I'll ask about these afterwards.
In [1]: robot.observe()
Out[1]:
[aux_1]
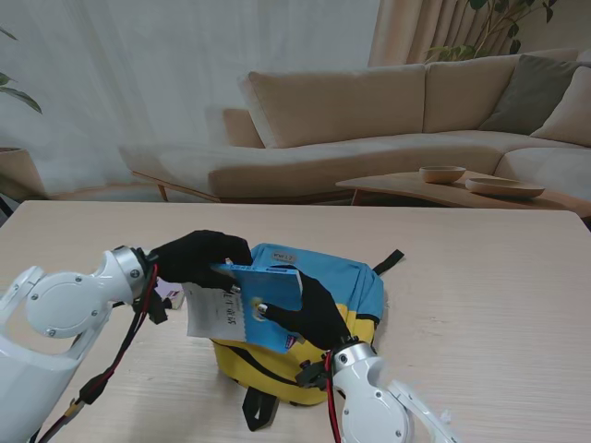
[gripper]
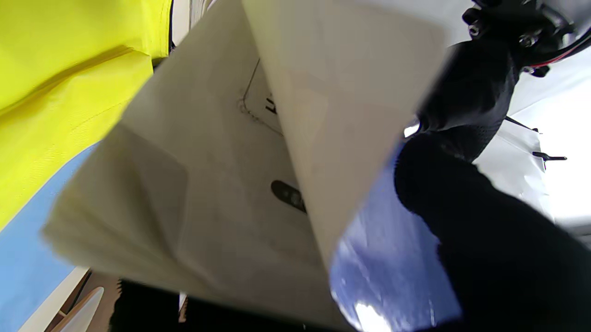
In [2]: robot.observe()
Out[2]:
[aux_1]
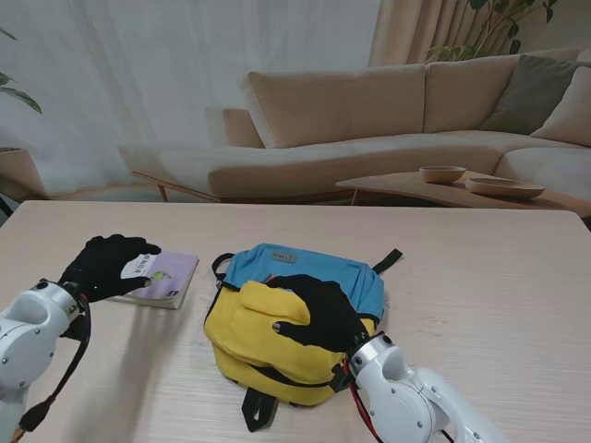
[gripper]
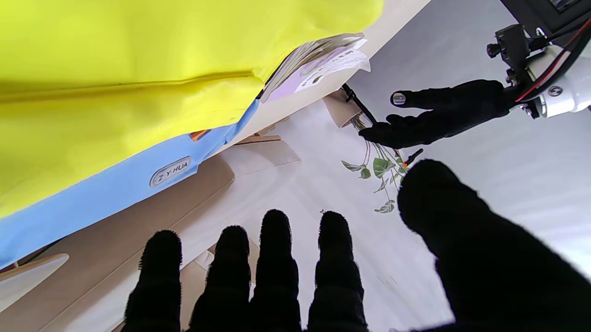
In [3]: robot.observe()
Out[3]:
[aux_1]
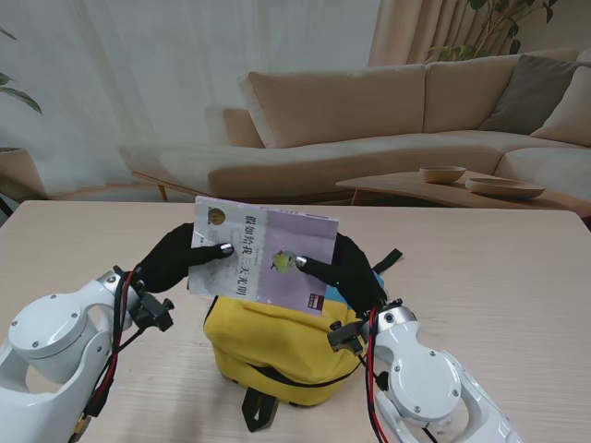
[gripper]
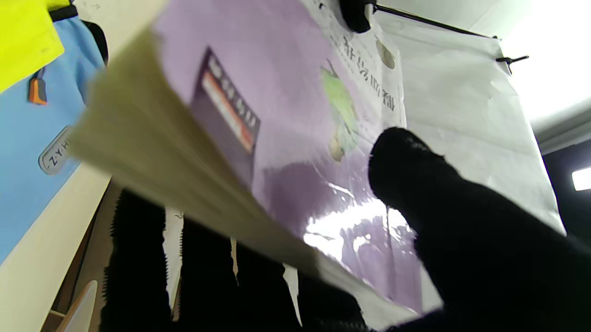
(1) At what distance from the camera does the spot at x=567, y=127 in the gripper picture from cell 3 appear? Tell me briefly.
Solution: Around 1.081 m.
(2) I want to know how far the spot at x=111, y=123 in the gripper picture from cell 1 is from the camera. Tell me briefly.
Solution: Close to 0.210 m.
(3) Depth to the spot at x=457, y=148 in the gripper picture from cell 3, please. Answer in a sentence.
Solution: It's about 0.673 m away.
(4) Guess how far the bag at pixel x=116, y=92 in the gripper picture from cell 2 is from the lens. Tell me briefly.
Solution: Around 0.125 m.
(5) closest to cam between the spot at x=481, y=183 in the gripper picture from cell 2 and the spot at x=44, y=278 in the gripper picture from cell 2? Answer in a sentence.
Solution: It looks like the spot at x=44, y=278 in the gripper picture from cell 2 is nearer.
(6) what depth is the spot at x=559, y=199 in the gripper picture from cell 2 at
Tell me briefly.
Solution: Roughly 0.819 m from the viewpoint.
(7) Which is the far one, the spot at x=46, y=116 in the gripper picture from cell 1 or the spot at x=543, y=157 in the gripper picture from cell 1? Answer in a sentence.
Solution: The farther one is the spot at x=543, y=157 in the gripper picture from cell 1.
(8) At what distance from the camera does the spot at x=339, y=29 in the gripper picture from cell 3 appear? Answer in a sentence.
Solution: I'd say 0.157 m.
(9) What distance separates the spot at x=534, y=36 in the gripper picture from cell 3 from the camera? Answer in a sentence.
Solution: It's roughly 0.870 m from the lens.
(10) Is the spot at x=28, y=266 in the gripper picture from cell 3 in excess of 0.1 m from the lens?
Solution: Yes
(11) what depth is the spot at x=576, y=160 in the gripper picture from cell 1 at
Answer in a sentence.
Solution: The spot at x=576, y=160 in the gripper picture from cell 1 sits about 0.867 m away.
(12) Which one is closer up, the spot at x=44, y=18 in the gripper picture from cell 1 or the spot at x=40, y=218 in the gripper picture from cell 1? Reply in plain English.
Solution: Closer: the spot at x=44, y=18 in the gripper picture from cell 1
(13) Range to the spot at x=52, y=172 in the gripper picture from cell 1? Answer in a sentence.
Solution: Its depth is about 0.174 m.
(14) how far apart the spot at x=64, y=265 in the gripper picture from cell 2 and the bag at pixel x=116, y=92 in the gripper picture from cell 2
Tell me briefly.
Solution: Somewhere around 0.483 m.
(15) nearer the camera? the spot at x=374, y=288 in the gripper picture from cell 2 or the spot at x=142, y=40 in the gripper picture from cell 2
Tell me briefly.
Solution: The spot at x=142, y=40 in the gripper picture from cell 2.
